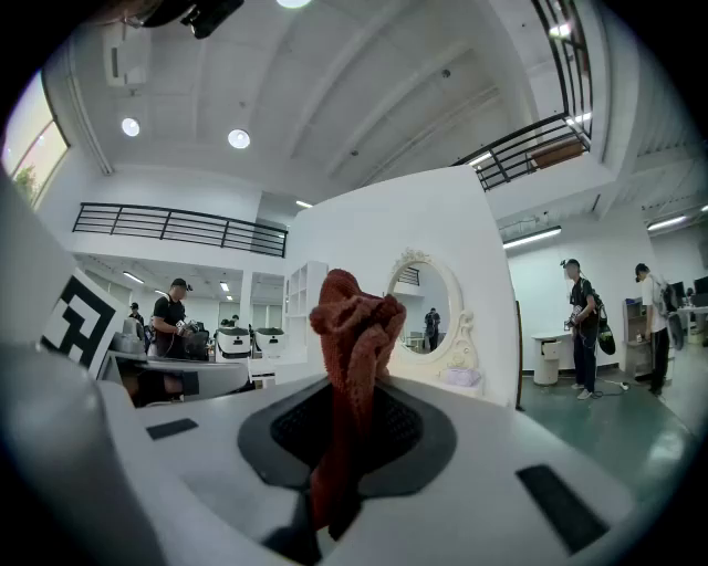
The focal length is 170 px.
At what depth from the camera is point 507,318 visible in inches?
22.18

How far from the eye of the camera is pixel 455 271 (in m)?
0.79

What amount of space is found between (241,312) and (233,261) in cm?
116.0

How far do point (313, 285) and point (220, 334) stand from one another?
75.30 inches

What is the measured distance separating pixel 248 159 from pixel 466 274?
573.2 cm

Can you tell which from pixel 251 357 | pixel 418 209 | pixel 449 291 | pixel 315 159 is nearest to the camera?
pixel 449 291

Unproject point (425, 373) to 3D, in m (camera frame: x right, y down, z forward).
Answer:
(0.393, 0.478, 0.824)

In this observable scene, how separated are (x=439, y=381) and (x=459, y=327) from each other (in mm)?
271

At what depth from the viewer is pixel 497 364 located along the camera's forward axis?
0.56m

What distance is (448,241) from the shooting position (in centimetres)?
82.8

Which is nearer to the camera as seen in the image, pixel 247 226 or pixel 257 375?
pixel 257 375

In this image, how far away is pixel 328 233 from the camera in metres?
2.10

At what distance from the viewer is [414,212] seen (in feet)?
3.41

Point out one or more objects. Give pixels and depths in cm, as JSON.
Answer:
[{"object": "rust-red terry cloth", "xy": [355, 331], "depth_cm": 9.5}]

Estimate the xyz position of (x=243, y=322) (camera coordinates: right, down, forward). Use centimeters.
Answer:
(-226.5, 73.6, 305.1)

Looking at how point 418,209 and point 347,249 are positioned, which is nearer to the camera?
point 418,209

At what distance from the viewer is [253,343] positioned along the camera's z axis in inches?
107.64

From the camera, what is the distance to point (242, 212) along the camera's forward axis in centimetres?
372.7
